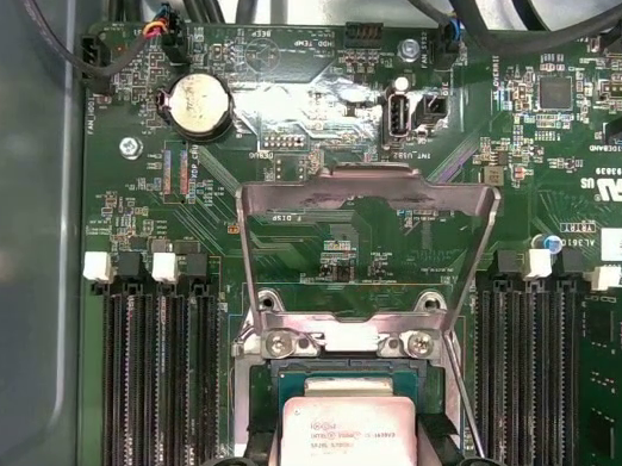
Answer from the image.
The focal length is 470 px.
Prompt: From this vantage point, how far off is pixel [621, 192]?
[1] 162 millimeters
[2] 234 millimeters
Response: 1

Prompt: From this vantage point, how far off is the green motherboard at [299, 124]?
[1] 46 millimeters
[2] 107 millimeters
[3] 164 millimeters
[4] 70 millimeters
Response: 3

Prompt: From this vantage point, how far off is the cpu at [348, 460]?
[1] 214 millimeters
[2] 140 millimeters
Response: 2

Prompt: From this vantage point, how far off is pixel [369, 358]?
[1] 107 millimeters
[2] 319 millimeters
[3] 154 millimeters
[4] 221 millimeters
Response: 3

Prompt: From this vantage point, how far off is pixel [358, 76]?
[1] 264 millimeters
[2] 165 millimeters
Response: 2

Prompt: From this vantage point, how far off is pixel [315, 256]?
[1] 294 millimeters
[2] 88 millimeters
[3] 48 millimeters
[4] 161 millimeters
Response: 4

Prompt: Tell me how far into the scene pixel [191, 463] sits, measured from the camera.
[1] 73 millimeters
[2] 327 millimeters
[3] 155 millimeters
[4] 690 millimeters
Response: 3

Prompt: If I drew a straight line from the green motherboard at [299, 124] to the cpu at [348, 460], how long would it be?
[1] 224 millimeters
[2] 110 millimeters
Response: 2

